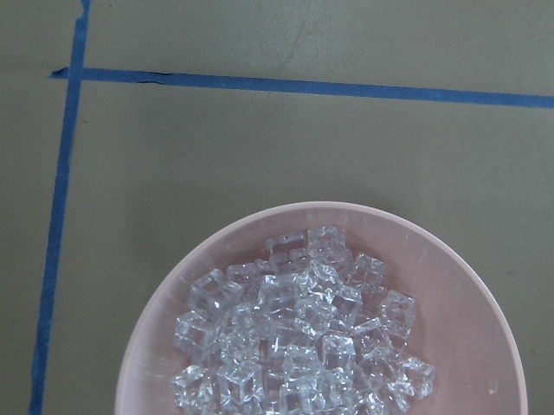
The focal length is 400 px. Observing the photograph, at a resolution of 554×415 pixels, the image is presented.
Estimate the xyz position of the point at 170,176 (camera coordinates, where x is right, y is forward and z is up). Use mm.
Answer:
(-82, 305, 22)

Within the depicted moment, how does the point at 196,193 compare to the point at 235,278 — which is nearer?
the point at 235,278

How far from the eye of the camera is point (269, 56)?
12.59 inches

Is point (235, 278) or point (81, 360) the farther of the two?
point (81, 360)

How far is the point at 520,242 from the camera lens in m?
0.313

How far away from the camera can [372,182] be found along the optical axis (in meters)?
0.313

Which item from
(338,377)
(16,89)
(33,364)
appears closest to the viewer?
(338,377)

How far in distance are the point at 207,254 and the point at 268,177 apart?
112mm

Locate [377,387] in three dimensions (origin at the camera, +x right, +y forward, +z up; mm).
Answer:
(62, 250, -114)

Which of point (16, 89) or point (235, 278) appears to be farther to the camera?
point (16, 89)

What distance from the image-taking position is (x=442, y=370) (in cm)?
25.5

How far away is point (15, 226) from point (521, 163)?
1.291 feet

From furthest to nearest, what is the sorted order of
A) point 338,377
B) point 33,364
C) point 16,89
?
1. point 16,89
2. point 33,364
3. point 338,377

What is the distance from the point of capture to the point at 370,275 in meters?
0.261

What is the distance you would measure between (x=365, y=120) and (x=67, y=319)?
0.270 metres

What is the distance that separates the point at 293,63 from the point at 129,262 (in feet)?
0.654

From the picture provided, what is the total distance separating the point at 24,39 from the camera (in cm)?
31.2

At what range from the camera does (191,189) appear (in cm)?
30.5

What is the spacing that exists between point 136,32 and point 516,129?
314 millimetres

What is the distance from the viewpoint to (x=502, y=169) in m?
0.319

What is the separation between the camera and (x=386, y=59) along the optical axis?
0.325m

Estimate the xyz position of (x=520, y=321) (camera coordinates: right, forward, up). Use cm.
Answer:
(18.6, 30.6, -8.8)
